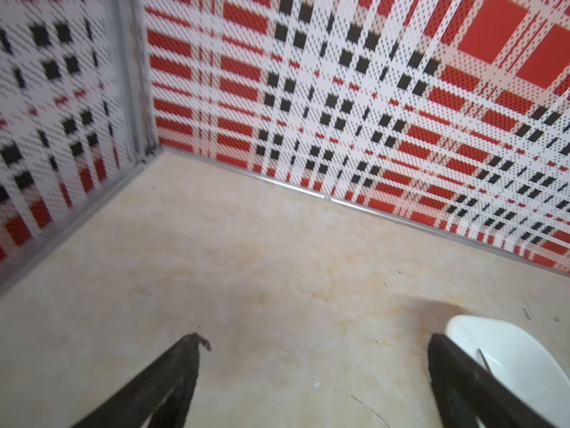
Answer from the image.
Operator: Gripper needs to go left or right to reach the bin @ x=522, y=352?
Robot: right
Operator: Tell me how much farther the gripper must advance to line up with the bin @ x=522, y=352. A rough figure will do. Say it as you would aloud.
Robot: fourteen centimetres
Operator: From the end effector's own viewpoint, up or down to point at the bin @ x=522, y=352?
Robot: down
